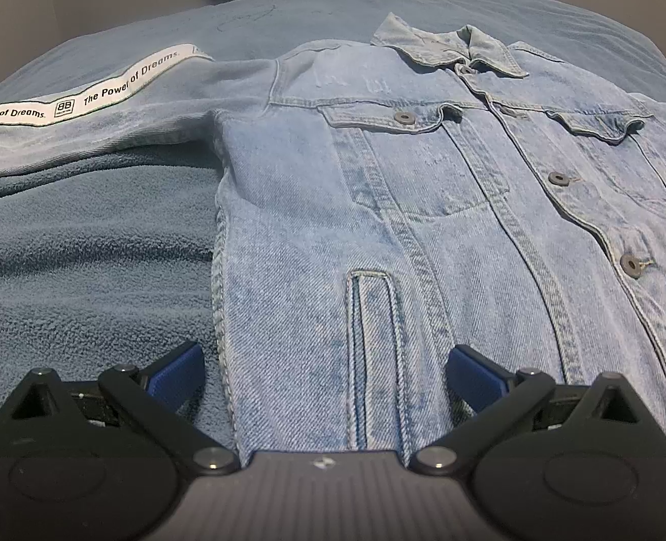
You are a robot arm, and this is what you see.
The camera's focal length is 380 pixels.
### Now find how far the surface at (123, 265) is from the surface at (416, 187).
195 millimetres

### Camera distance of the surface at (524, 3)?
733 millimetres

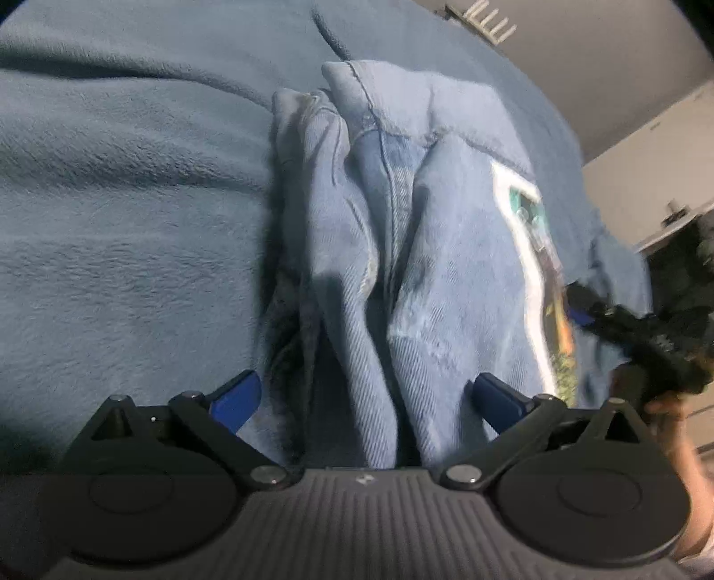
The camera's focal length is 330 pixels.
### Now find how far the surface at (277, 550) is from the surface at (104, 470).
42 millimetres

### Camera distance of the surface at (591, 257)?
571 millimetres

